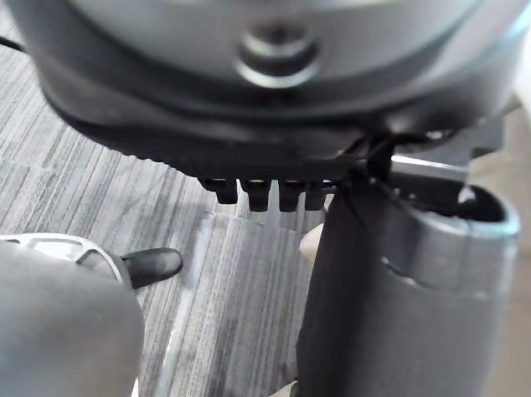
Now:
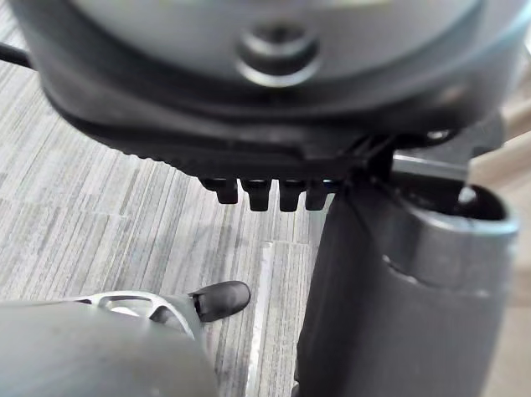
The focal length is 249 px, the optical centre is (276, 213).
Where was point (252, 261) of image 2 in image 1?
[188, 230]
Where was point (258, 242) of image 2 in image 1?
[197, 213]
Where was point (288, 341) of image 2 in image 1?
[215, 309]
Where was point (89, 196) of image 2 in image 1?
[8, 143]
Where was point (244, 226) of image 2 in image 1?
[184, 194]
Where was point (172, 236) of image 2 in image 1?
[102, 196]
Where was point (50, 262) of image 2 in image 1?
out of view
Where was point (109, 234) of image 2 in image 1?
[28, 187]
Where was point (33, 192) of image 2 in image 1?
out of view
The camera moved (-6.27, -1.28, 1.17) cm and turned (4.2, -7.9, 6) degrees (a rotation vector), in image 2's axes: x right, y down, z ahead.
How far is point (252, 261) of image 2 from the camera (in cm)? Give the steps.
Same point in image 1: (188, 230)
Lens distortion: small
Corrected for the turn = (188, 230) rotated by (-4.2, 7.9, -6) degrees = (228, 255)
Disparity in x = 228 - 252 = -24 px
Pixels from centre = 228 - 276 = -48 px
Depth = (focal length * move right - pixels from centre * move ahead) / disparity = (249 * (-6.27) - (-48) * 1.17) / (-24) = (-1561.23 - (-56.16)) / (-24) = -1505.07 / (-24) = 62.7 cm
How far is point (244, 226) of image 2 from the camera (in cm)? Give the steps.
Same point in image 1: (184, 194)
Lens distortion: small
Corrected for the turn = (184, 194) rotated by (-4.2, 7.9, -6) degrees = (221, 220)
Disparity in x = 221 - 244 = -23 px
Pixels from centre = 221 - 276 = -55 px
Depth = (focal length * move right - pixels from centre * move ahead) / disparity = (249 * (-6.27) - (-55) * 1.17) / (-23) = (-1561.23 - (-64.35)) / (-23) = -1496.88 / (-23) = 65.1 cm
